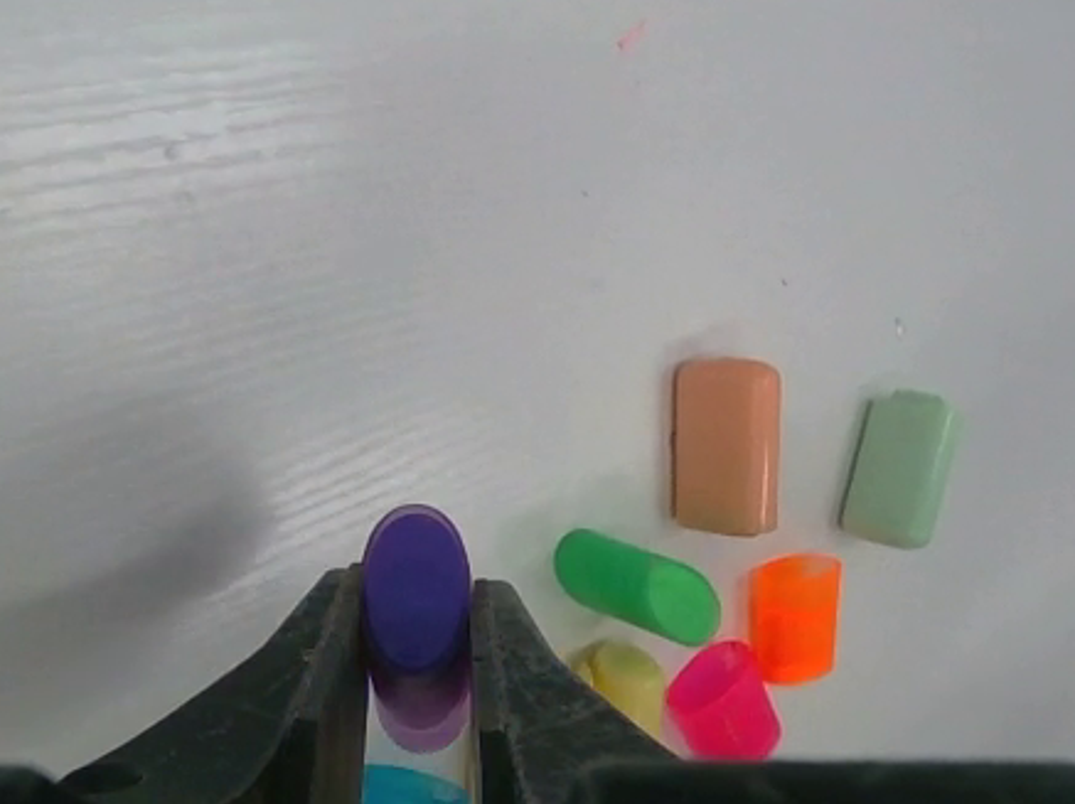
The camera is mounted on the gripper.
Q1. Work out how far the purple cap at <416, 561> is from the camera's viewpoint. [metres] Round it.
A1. ~0.13 meters

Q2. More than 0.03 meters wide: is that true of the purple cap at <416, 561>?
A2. No

